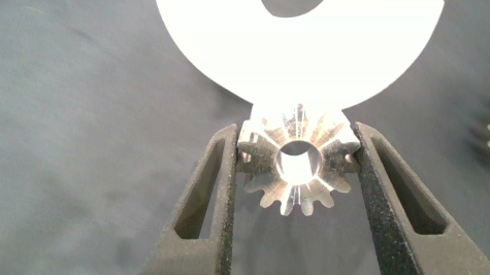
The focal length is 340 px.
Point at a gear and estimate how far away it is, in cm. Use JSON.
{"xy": [304, 135], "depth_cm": 10.9}
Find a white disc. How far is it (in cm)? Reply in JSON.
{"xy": [327, 56], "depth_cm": 17.3}
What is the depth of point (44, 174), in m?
0.202
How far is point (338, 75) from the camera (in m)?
0.175
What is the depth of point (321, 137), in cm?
10.8
